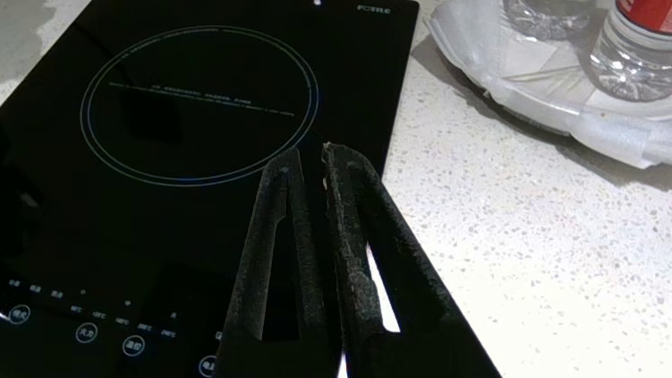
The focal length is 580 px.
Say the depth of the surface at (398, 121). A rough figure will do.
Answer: Roughly 45 centimetres
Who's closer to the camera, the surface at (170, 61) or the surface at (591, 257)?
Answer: The surface at (591, 257)
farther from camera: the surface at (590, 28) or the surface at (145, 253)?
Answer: The surface at (590, 28)
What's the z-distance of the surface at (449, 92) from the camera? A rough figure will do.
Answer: Roughly 47 centimetres
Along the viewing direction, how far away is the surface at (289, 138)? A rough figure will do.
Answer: Roughly 43 centimetres
